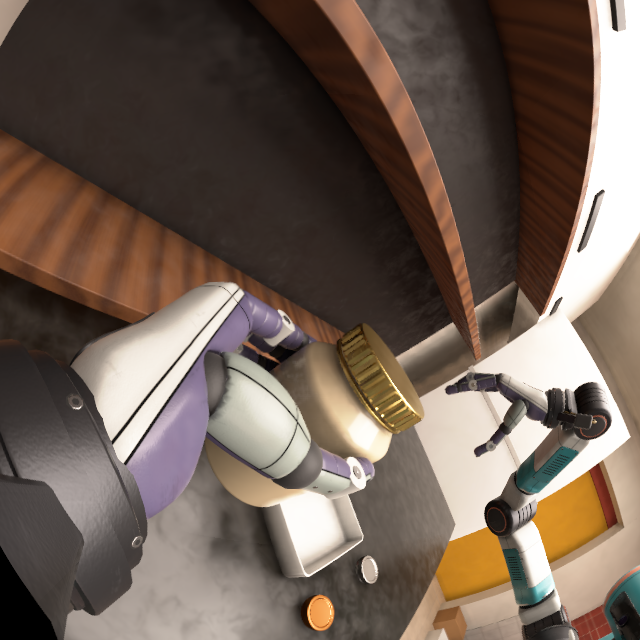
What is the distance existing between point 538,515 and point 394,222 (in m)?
3.54

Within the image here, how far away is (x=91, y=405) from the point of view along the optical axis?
0.04 meters

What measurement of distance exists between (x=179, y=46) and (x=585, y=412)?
2.309ft

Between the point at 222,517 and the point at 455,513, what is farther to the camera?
the point at 455,513

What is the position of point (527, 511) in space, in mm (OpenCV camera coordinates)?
(438, 404, 401)

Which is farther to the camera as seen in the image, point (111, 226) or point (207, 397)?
point (111, 226)

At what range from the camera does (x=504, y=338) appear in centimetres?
209.0

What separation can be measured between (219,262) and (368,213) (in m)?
0.28

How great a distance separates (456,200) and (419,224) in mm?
192

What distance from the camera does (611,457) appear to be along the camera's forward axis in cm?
153.5

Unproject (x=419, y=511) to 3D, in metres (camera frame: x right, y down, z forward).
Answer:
(0.316, 0.609, 0.739)

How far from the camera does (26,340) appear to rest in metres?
0.19

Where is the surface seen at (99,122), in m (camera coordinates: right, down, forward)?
(-0.270, -0.242, 0.219)

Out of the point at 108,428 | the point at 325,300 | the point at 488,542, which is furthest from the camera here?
the point at 488,542

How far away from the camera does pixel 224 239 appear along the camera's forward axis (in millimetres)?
447

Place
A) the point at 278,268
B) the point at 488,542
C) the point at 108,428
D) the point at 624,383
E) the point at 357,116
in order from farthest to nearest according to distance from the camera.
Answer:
the point at 488,542, the point at 624,383, the point at 278,268, the point at 357,116, the point at 108,428

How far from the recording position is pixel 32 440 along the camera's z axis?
0.96 inches

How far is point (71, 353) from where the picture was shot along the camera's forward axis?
23.4 centimetres

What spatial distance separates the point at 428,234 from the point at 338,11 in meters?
0.35

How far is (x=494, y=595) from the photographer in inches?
63.47

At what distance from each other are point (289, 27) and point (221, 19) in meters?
0.09

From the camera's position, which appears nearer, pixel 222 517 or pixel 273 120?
pixel 222 517

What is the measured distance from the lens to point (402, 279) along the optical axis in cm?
71.1
